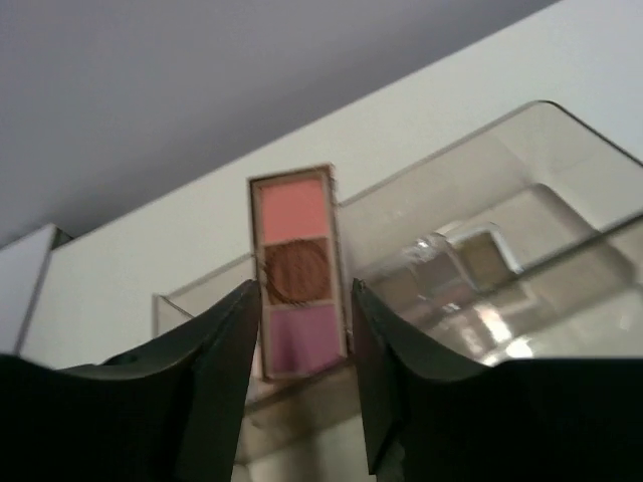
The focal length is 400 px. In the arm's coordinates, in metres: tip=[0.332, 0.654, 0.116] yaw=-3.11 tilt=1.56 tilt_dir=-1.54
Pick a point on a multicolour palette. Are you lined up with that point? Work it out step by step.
Multicolour palette: pixel (293, 203)
Going straight down, the gripper lands at: (342, 337)
Gap right in the image: about -0.014 m
Gap up in the image: about 0.063 m
Image right, in the arm's axes = (cos(yaw), sin(yaw)) = (cos(-3.11), sin(-3.11)) = (-1.000, -0.032)
Image up, in the arm's axes = (-sin(yaw), cos(yaw)) = (0.032, -1.000)
Move = gap right * image right + gap up * image up = -0.014 * (-1.000, -0.032) + 0.063 * (0.032, -1.000) = (0.016, -0.063) m
New position = tip + move = (0.332, 0.654) + (0.016, -0.063) = (0.348, 0.591) m
Length of the move = sqrt(0.016^2 + (-0.063)^2) = 0.065 m
Lined up (within 0.02 m)? 0.065 >= 0.02, so no
